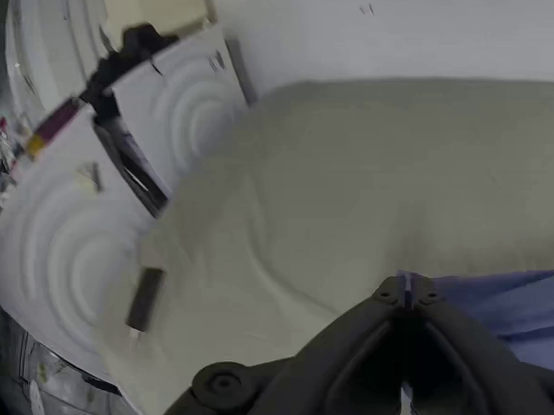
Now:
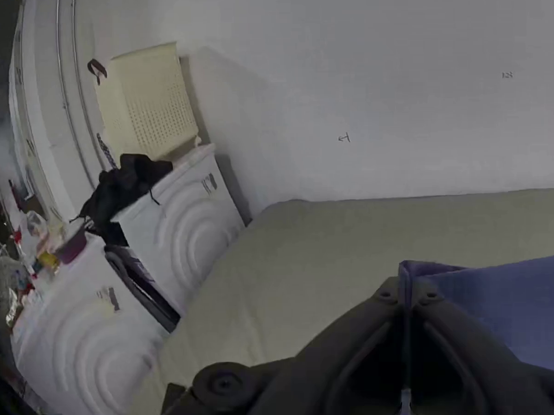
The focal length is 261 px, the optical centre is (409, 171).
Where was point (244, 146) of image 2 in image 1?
[256, 25]
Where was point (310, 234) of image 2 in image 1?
[323, 102]
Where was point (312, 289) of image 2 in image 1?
[325, 145]
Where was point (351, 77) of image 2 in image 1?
out of view
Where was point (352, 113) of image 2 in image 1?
out of view
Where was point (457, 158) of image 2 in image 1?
[486, 37]
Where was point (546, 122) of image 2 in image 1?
out of view
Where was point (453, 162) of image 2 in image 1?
[481, 42]
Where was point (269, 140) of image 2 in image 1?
[284, 15]
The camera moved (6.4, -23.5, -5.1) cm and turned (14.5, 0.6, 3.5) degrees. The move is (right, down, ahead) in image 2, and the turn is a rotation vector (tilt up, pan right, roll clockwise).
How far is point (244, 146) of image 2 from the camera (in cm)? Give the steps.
Same point in image 1: (256, 25)
Lens distortion: too large to triangulate
Depth by eye ≈ 106.8 cm
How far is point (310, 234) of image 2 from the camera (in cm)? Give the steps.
Same point in image 1: (323, 102)
Lens distortion: too large to triangulate
Depth by eye ≈ 91.3 cm
